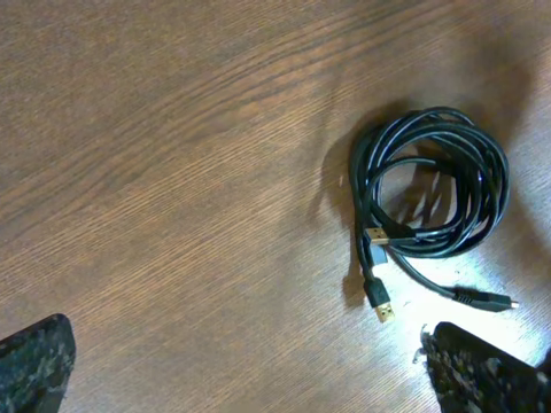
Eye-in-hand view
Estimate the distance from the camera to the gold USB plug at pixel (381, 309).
About 27.9 centimeters.

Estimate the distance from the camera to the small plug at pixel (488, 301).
About 30.1 centimeters.

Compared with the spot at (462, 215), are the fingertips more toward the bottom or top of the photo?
Bottom.

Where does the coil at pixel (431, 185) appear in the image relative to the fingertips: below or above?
Above.

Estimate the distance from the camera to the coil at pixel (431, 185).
About 30.8 centimeters.

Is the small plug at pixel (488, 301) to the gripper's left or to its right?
Right.

